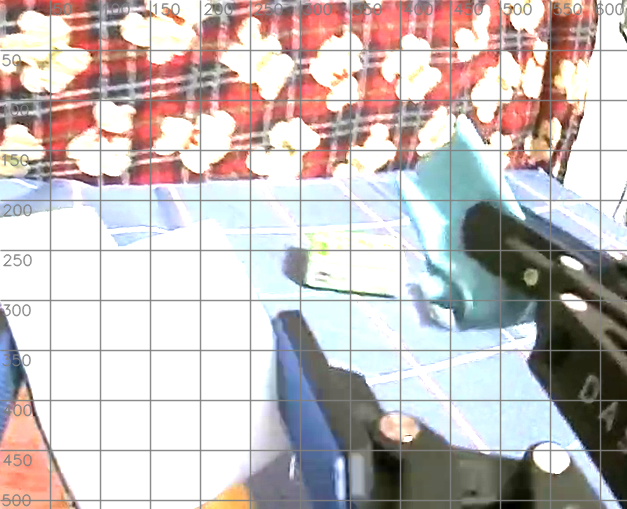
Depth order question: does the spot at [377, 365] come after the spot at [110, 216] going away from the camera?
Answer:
no
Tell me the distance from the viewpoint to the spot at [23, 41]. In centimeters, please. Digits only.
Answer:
36.1
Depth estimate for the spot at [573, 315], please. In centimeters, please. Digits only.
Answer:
10.8
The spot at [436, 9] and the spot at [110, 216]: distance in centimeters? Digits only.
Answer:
41.2
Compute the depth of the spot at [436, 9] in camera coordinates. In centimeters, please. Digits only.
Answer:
55.0
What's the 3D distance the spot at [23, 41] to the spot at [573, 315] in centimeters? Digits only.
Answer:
42.2
